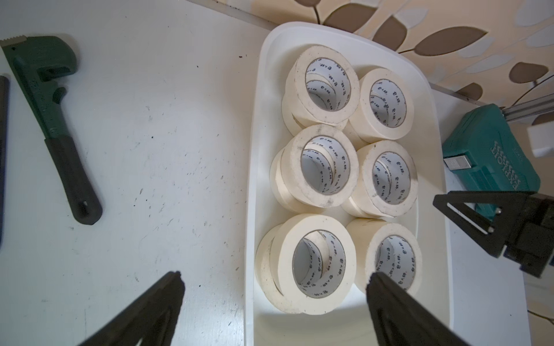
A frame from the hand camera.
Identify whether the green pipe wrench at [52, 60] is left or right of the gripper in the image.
left
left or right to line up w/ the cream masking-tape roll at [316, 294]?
right
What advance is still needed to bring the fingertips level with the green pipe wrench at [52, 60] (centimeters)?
20.5 cm
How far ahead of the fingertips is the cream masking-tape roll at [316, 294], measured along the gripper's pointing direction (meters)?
0.094 m
